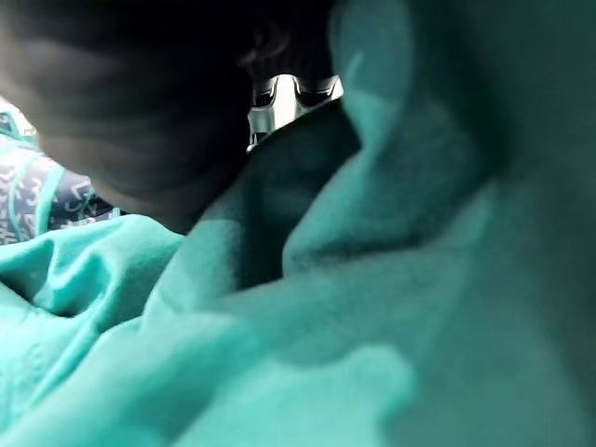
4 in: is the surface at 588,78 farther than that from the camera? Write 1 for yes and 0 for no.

0

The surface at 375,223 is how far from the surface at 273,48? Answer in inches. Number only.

1.9

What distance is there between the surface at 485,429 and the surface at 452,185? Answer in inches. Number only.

1.8

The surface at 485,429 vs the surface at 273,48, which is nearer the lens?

surface at 485,429

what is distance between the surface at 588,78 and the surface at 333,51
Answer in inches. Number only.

1.8

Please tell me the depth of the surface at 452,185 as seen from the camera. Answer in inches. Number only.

2.4

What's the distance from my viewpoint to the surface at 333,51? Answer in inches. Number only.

2.7

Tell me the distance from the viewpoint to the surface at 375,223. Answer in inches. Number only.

2.5

